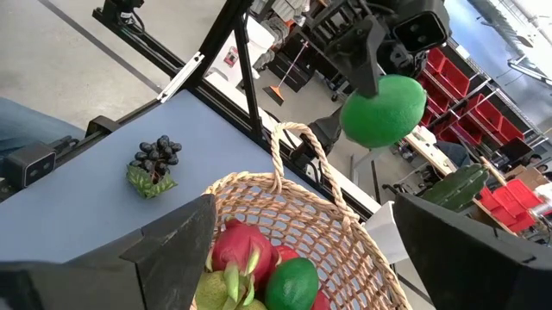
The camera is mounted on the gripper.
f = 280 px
Taking depth into account, the spot at pixel (99, 92) and the spot at pixel (502, 132) are 492 centimeters apart.
In this image, the depth of the spot at pixel (117, 85) is roughly 172 centimeters.
Checking the spot at pixel (416, 291) against the spot at pixel (99, 92), the one with less depth is the spot at pixel (99, 92).
Given the spot at pixel (502, 132) and the spot at pixel (164, 224), the farther one from the lens is the spot at pixel (502, 132).
Measured from the camera, the farther of the spot at pixel (504, 206) and the spot at pixel (516, 173) is the spot at pixel (516, 173).
As the crow flies, the spot at pixel (117, 85) to the spot at pixel (416, 291) is 272 centimeters.
